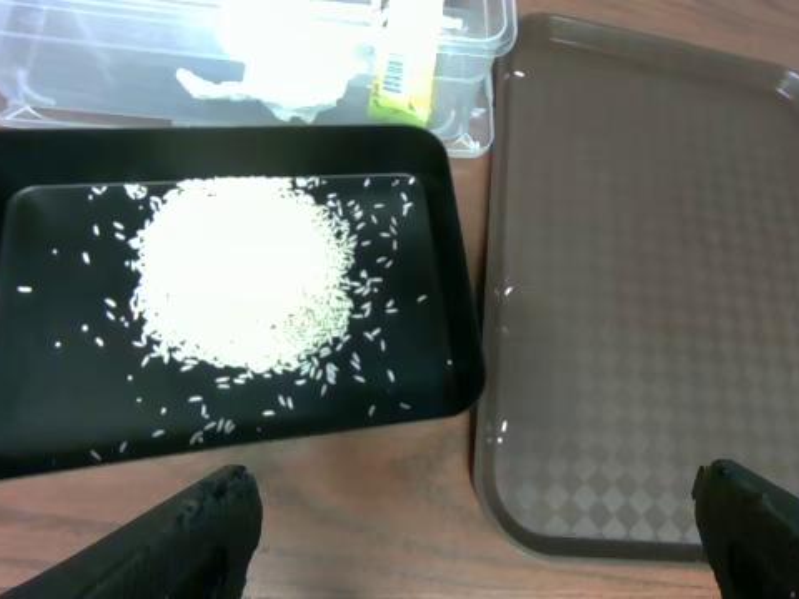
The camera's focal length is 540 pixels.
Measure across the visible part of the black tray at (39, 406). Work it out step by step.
Actual size ≈ 18.4 cm
Opposite edges: (168, 129), (212, 444)
Size in pixels = √((212 - 168)² + (444 - 129)²) = 318 px
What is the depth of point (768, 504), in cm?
7.6
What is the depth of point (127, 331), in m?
0.301
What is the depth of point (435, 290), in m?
0.347
